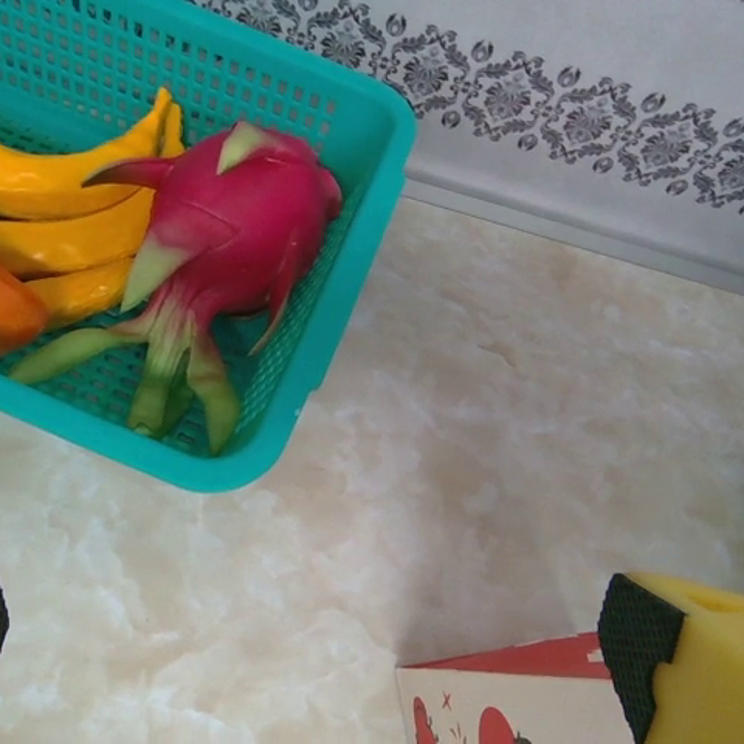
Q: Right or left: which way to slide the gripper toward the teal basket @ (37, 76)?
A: left
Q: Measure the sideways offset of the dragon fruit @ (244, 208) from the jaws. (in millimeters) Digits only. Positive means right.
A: -30
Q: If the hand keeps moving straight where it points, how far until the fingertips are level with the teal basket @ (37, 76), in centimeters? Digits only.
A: 39.7
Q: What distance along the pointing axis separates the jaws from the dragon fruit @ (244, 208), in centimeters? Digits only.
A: 24.5
